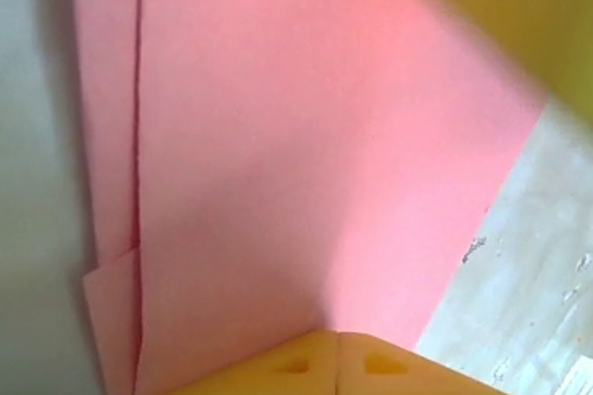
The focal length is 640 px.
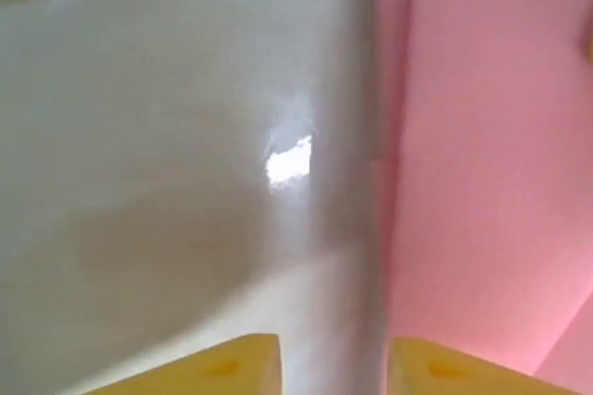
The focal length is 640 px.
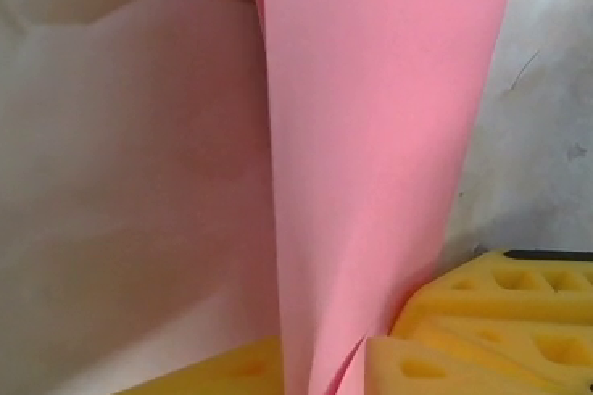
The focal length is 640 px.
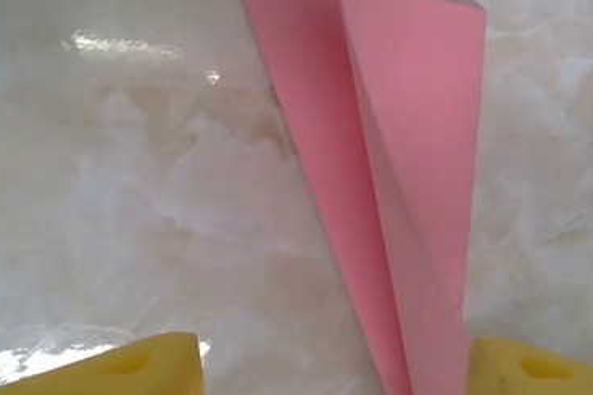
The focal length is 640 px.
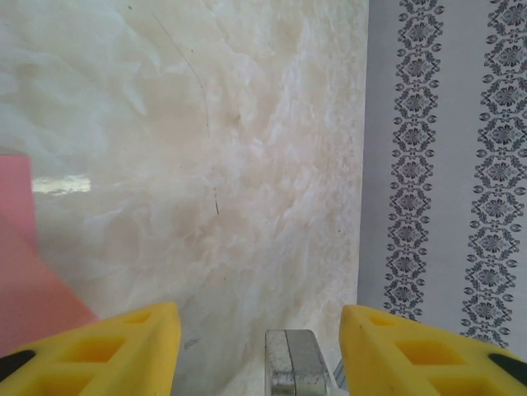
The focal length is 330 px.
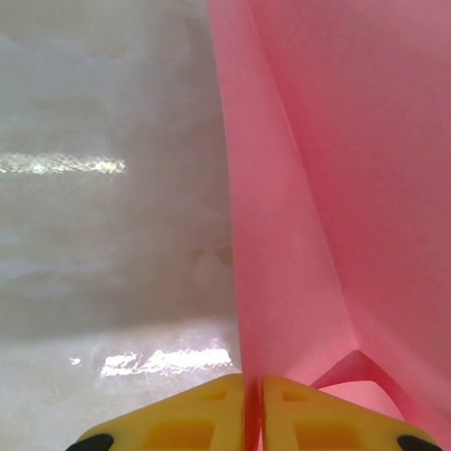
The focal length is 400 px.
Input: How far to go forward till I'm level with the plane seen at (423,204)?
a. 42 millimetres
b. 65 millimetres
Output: a
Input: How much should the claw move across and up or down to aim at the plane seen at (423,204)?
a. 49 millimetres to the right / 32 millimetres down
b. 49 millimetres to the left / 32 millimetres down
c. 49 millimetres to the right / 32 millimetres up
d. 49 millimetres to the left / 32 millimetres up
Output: c
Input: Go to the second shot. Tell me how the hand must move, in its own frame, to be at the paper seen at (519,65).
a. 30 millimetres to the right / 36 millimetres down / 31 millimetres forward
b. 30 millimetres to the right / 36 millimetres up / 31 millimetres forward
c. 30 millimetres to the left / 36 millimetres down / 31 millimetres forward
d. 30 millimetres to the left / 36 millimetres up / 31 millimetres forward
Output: b
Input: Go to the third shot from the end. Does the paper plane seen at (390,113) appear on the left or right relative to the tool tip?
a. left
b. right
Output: b
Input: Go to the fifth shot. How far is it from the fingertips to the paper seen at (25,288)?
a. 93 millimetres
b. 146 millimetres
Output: a
